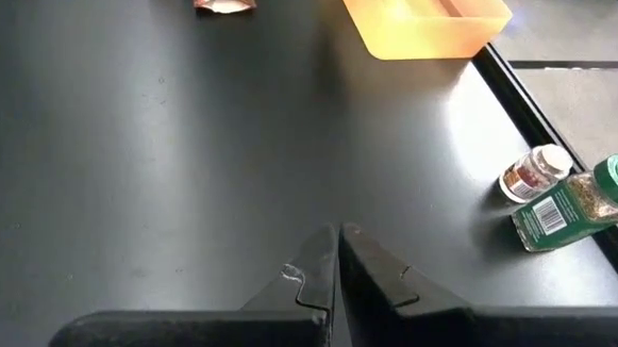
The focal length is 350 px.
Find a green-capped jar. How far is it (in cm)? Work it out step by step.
Pixel: (596, 199)
Edge pixels: (571, 176), (598, 230)
Span in pixels = sqrt((598 - 571)^2 + (230 - 176)^2) = 60 px
Physical span ≈ 4.9 cm
Depth = focal length * physical span / span in pixels = 350 * 4.9 / 60 = 28.6 cm
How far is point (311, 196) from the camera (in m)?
0.326
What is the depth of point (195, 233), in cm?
28.5
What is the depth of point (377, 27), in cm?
41.9
